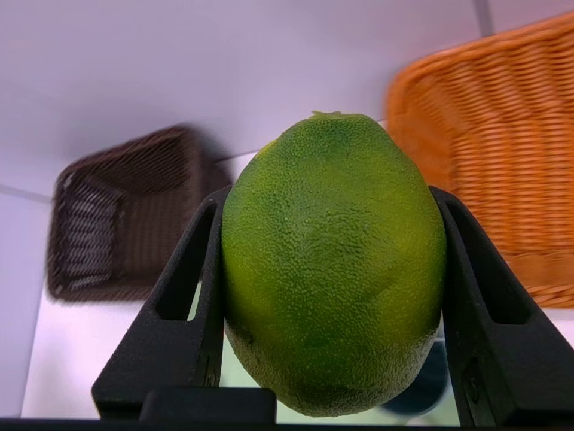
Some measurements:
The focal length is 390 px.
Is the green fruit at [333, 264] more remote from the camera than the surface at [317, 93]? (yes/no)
No
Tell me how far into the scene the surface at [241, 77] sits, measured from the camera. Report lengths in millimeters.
Approximately 366 mm
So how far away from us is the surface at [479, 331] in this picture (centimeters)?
Approximately 7.8 cm
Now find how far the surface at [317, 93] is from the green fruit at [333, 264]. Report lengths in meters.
Approximately 0.327 m
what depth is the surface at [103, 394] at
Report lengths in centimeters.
Approximately 6.5 cm
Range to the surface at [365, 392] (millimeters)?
Approximately 92 mm
